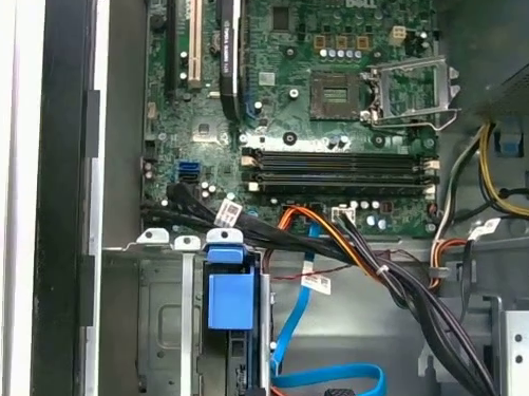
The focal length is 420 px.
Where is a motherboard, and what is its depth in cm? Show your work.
Location: (293, 96)
Endpoints: (147, 102), (442, 113)
Size in pixels = √((442 - 147)² + (113 - 102)²) = 295 px
Physical size ≈ 24.0 cm
Distance from the camera = focal length × physical size / size in pixels = 420 × 24.0 / 295 = 34.2 cm
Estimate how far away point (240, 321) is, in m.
0.199
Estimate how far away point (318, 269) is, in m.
0.301
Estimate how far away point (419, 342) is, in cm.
36.0
